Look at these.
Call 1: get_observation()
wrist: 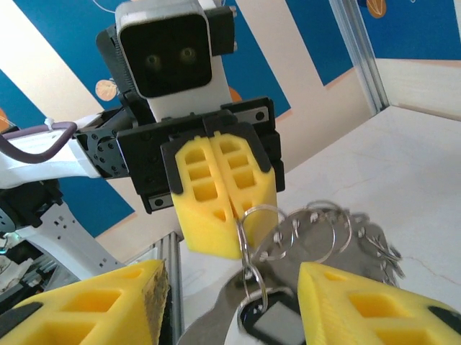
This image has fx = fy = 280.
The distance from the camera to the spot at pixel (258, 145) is 15 cm.
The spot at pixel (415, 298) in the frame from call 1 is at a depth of 7 cm.
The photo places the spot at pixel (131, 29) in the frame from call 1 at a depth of 12 cm.
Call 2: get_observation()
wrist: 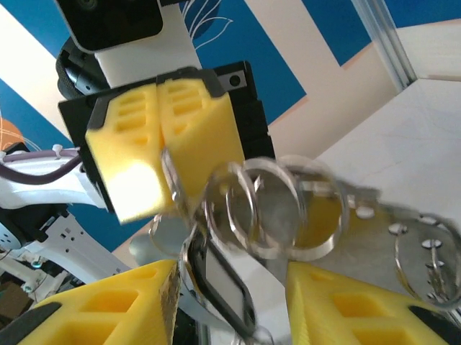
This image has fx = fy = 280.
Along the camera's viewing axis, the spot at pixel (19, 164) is 32 cm out.
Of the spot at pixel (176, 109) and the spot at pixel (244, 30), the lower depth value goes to the spot at pixel (176, 109).
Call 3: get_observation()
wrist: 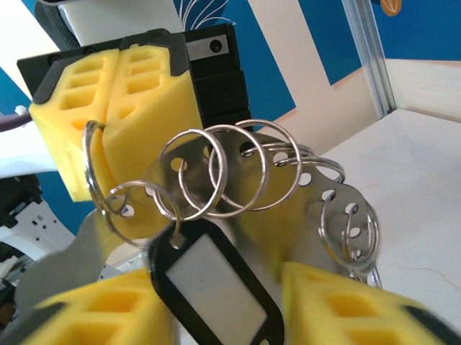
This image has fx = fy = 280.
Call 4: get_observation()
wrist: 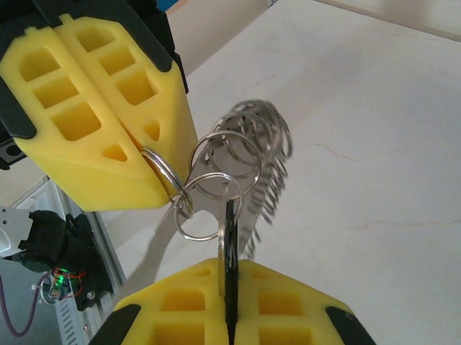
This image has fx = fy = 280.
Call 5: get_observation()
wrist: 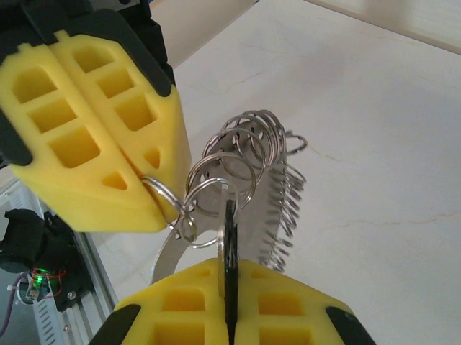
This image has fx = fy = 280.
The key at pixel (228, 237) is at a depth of 6 cm.
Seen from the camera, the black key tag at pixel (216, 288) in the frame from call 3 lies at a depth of 7 cm.
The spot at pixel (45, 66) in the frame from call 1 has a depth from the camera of 64 cm.
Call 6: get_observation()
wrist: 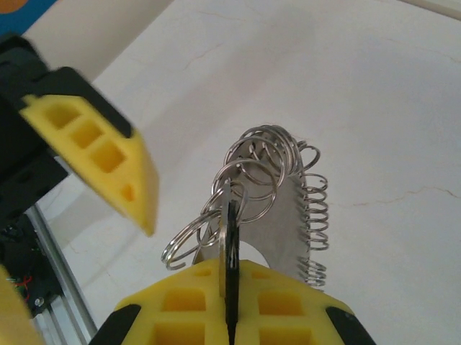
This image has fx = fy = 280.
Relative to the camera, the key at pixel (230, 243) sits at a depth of 7 cm.
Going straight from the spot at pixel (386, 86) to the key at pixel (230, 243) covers 44 cm.
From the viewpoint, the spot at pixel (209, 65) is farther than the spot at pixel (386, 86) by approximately 13 cm.
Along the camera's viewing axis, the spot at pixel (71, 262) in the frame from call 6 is 48 cm out.
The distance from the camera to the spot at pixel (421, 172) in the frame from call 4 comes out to 40 cm.
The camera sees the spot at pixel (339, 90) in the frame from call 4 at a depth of 52 cm.
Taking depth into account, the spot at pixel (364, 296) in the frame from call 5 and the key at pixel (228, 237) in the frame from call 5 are 37 cm apart.
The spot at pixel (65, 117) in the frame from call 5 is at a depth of 8 cm.
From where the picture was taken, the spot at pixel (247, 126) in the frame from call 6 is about 47 cm away.
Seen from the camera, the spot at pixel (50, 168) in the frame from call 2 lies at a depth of 31 cm.
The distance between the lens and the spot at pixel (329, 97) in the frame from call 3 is 77 cm.
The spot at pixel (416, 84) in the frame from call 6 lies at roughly 40 cm from the camera.
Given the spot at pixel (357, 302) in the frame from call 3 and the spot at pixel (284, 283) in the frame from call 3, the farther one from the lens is the spot at pixel (284, 283) in the frame from call 3.
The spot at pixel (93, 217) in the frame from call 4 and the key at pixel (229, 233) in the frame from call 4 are 60 cm apart.
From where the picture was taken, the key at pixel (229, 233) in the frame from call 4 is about 7 cm away.
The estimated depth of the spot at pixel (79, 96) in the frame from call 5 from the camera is 8 cm.
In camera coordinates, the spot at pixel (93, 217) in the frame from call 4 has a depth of 59 cm.
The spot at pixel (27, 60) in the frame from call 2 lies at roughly 62 cm from the camera.
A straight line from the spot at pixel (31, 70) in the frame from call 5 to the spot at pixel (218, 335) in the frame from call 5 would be 9 cm long.
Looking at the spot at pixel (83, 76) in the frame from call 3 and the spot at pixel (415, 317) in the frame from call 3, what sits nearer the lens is the spot at pixel (415, 317) in the frame from call 3.
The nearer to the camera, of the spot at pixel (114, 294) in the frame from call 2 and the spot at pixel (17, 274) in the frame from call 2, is the spot at pixel (114, 294) in the frame from call 2.
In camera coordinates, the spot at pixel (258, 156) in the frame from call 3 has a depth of 9 cm.
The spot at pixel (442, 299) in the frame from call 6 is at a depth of 31 cm.
